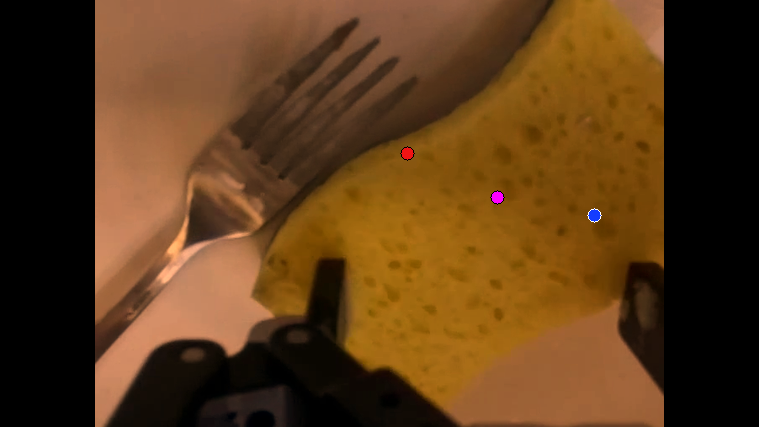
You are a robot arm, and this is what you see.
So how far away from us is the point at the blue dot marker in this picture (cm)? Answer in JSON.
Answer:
{"result_cm": 16.0}
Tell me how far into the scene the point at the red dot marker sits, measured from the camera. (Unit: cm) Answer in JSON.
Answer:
{"result_cm": 15.5}
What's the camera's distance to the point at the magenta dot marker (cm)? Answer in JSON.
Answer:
{"result_cm": 15.7}
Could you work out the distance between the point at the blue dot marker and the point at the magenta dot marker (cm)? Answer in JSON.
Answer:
{"result_cm": 2.6}
